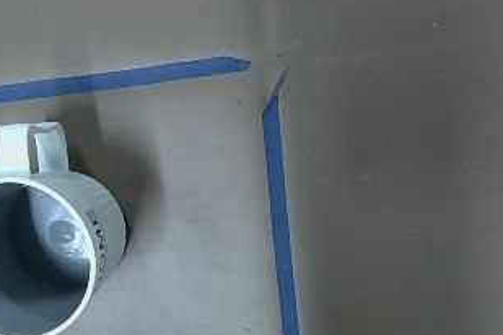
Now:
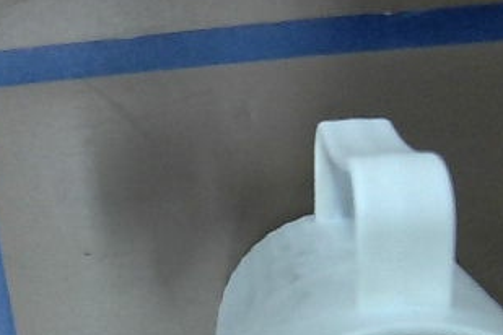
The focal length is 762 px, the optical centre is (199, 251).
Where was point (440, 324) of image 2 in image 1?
[19, 177]
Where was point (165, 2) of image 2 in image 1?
out of view
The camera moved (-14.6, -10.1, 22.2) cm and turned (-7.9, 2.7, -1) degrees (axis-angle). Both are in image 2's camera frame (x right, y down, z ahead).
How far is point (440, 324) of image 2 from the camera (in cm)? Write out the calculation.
In image 1: (19, 177)
Lens distortion: small
With the camera's turn undone = (19, 177) rotated by (7.9, -2.7, 1) degrees = (-22, 64)
Shift in x = -22 - 440 = -462 px
Pixels from centre = -22 - 199 = -221 px
Depth = (focal length * move right - pixels from centre * move ahead) / shift = (762 * (-14.6) - (-221) * 22.2) / (-462) = (-11125.2 - (-4906.2)) / (-462) = -6219 / (-462) = 13.5 cm
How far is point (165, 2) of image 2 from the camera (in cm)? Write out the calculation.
In image 1: out of view, so can't triangulate
Depth by eye: about 20.8 cm
